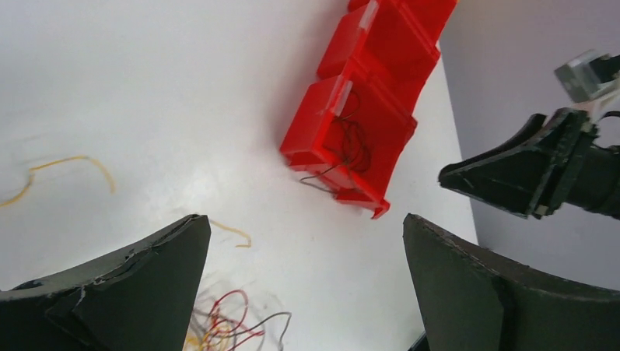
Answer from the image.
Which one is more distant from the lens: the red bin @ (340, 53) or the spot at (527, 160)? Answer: My answer is the red bin @ (340, 53).
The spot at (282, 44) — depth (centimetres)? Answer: 42.1 centimetres.
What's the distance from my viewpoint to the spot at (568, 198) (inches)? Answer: Approximately 12.3 inches.
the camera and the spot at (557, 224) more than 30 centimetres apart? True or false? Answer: True
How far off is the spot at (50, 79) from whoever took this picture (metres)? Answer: 0.274 metres from the camera.
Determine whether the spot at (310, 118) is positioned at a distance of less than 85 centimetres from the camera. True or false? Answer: True
